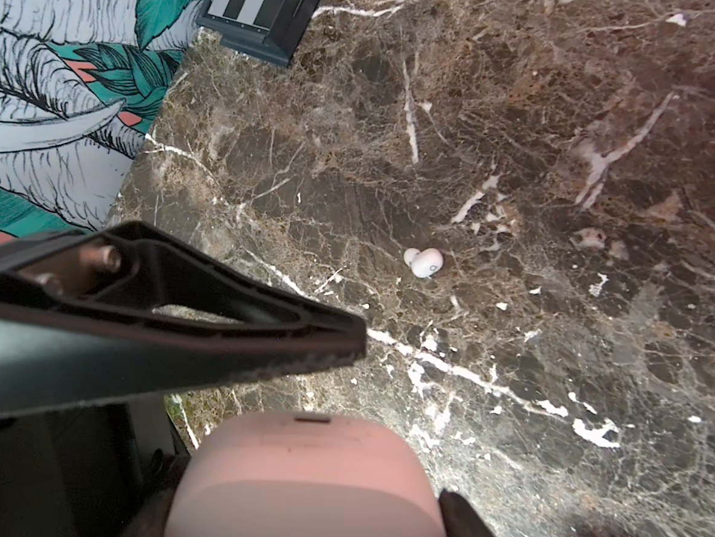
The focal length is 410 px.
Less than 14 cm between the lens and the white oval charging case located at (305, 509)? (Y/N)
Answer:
Y.
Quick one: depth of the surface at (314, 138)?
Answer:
37.3 cm.
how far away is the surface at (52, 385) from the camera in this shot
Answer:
6.8 cm.
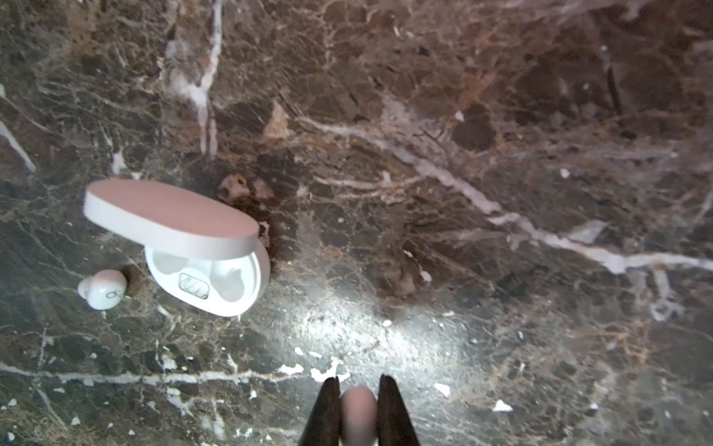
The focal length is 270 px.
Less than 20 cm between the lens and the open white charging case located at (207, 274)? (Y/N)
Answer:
Y.
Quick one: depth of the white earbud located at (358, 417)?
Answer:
8.4 cm.
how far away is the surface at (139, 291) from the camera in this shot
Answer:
15.3 cm.
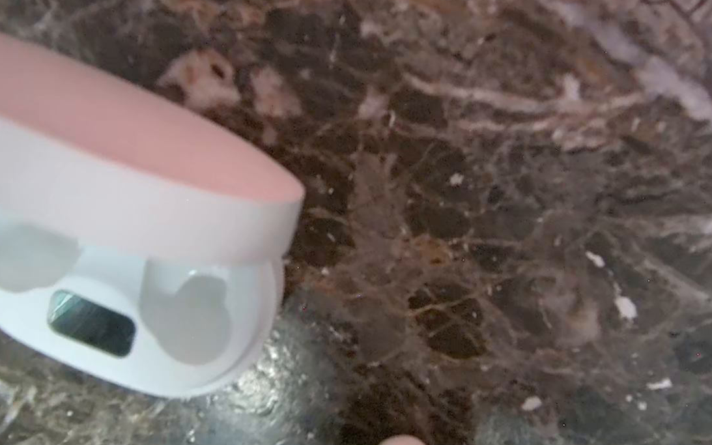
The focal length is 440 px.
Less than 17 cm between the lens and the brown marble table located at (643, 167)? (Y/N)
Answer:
Y.
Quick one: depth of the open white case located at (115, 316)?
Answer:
8.2 cm.
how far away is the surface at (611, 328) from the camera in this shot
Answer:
9.3 cm.
